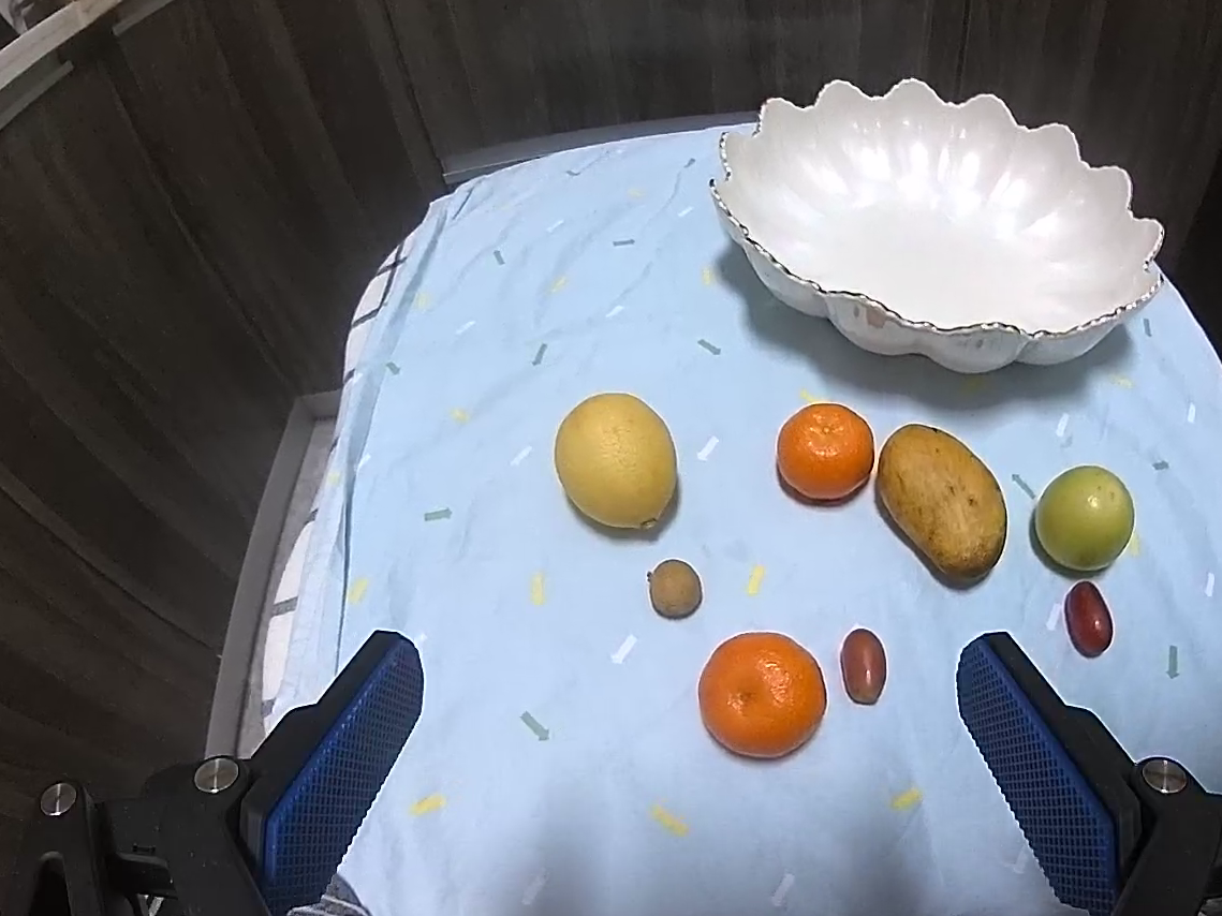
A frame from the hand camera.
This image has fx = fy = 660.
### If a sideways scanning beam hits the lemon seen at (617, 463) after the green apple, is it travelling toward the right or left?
left

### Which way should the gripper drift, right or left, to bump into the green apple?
right

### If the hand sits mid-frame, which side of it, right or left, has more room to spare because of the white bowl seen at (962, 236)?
left

